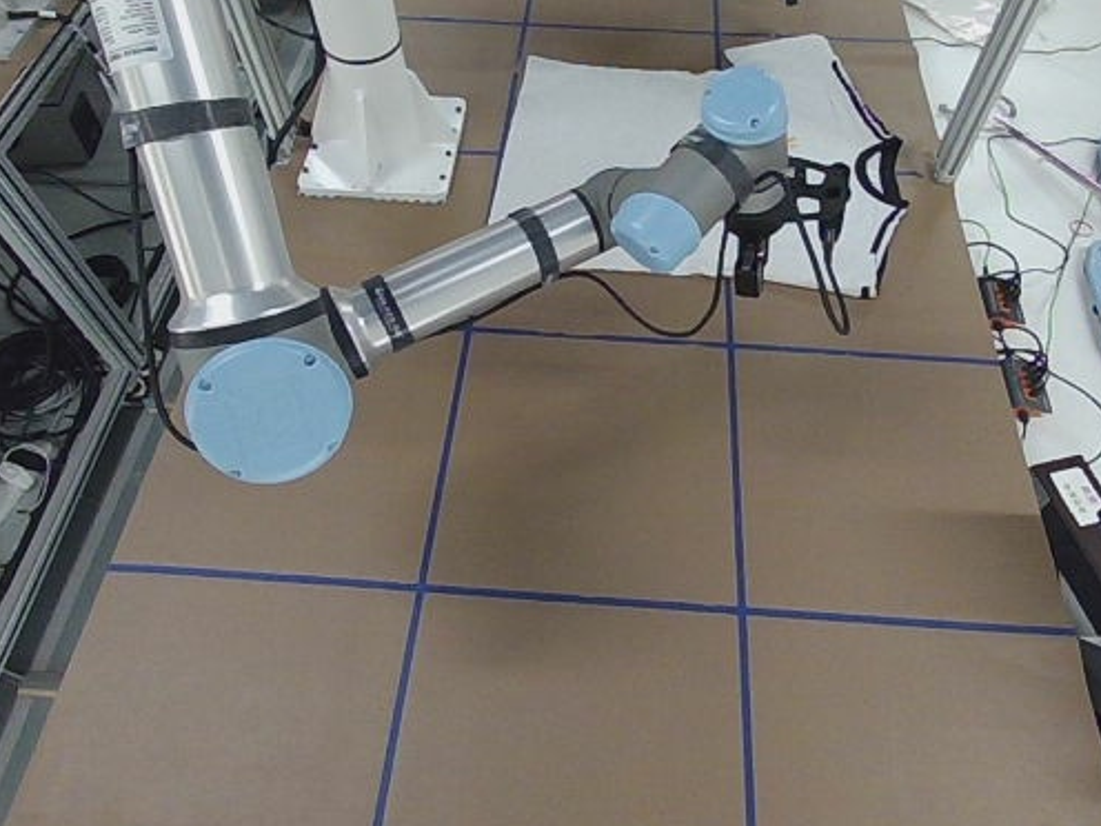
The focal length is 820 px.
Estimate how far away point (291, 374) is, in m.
0.601
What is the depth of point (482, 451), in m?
1.135
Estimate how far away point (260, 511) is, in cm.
108.4
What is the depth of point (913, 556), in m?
1.048
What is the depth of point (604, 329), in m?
1.259
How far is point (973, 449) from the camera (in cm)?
113.8
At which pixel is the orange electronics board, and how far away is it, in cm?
(1004, 303), 138.0 cm
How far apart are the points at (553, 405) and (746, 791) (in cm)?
54.1
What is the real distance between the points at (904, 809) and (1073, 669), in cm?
27.4
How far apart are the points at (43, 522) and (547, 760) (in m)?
1.502
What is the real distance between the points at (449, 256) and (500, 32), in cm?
106.5
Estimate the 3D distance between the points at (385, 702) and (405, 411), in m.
0.394
